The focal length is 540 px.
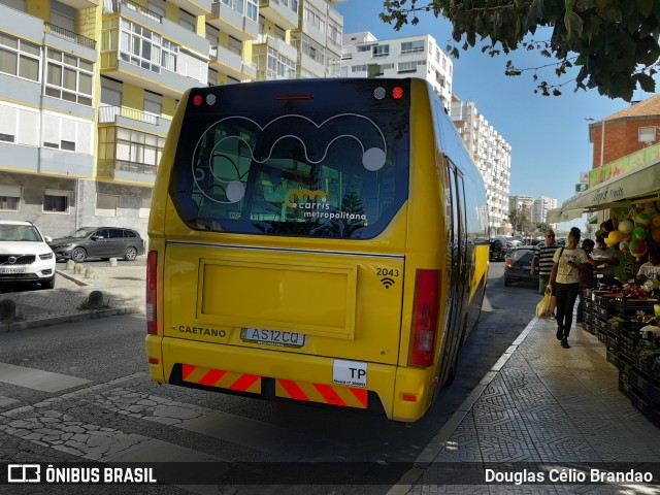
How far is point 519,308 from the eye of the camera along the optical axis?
46.6ft

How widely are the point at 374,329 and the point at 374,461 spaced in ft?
3.88

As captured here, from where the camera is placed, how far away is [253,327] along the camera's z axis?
4180 millimetres

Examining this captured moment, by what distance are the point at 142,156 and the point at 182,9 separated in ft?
36.6

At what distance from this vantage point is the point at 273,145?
14.1ft

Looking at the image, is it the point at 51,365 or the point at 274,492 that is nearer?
the point at 274,492

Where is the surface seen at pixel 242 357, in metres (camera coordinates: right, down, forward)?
(-0.66, 0.84, 4.15)

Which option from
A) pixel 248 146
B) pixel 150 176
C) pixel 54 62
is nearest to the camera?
pixel 248 146

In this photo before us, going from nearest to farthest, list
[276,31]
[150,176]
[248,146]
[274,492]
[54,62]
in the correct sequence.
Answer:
[274,492] → [248,146] → [54,62] → [150,176] → [276,31]

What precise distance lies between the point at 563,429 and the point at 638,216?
7.88 metres

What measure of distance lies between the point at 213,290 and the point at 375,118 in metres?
1.83

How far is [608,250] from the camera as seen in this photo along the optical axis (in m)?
11.6

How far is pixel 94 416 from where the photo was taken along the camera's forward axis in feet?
16.2

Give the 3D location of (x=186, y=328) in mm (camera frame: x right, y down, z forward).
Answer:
(-1151, 648, 4359)

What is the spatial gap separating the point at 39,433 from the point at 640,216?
11075 millimetres

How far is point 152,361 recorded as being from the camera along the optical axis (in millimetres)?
4465

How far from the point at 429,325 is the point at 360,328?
1.61ft

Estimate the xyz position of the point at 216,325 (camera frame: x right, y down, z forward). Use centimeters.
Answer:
(-89, 61, 427)

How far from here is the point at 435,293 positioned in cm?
381

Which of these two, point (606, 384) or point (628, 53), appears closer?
point (628, 53)

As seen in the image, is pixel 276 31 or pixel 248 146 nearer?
pixel 248 146

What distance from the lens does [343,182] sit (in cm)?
409

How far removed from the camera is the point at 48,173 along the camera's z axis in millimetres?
27828
